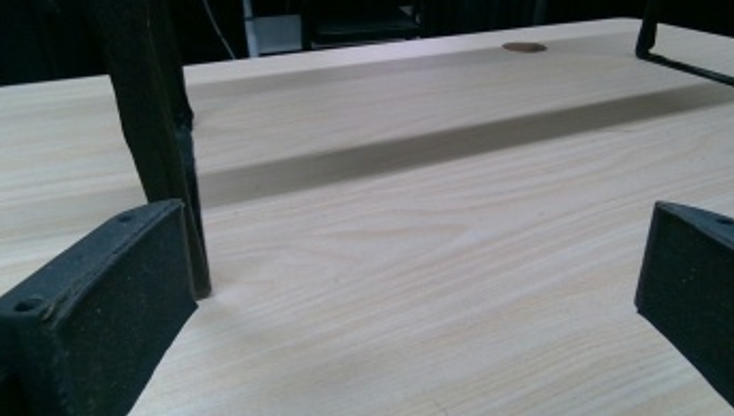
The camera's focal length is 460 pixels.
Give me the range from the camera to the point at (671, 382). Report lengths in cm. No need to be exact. Roughly 15 cm.
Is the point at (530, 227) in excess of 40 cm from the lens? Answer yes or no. No.
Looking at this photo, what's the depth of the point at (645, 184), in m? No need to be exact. About 0.26 m.
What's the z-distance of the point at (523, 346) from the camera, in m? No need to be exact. Depth: 0.16 m.
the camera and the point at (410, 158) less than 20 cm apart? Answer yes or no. No.
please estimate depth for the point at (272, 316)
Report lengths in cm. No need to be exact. Its depth is about 18 cm.
